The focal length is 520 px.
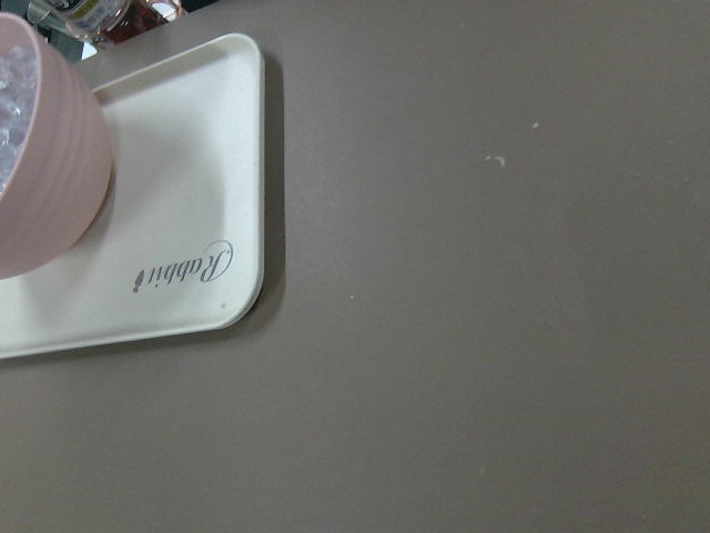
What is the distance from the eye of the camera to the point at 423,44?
31.9cm

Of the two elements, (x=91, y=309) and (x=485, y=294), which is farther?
(x=91, y=309)

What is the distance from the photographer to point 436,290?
0.903 ft

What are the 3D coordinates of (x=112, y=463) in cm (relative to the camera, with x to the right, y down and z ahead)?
(-16.1, 12.8, 34.0)

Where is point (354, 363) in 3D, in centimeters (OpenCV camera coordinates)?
(-0.1, 5.2, 28.5)

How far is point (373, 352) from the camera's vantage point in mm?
282

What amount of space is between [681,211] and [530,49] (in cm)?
12.1

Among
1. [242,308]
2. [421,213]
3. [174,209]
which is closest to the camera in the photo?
[421,213]

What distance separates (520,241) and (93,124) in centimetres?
30.5

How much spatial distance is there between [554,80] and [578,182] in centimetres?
6.1

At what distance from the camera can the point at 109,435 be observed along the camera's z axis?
347 mm

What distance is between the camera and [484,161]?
282 mm

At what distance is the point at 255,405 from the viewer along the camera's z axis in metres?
0.305

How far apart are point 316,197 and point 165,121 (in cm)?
16.3

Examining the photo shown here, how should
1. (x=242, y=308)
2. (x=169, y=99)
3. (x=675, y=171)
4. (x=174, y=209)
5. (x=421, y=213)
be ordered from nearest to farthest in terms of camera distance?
1. (x=675, y=171)
2. (x=421, y=213)
3. (x=242, y=308)
4. (x=174, y=209)
5. (x=169, y=99)

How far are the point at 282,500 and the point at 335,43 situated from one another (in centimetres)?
28.9

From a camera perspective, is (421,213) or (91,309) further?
(91,309)

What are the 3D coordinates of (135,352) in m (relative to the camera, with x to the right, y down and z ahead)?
(-0.151, 0.057, 0.356)

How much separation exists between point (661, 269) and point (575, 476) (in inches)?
3.95

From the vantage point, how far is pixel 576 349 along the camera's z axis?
0.239m

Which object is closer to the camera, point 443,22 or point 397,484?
point 397,484

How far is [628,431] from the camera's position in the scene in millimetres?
222

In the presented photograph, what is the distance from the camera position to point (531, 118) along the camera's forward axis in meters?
0.277
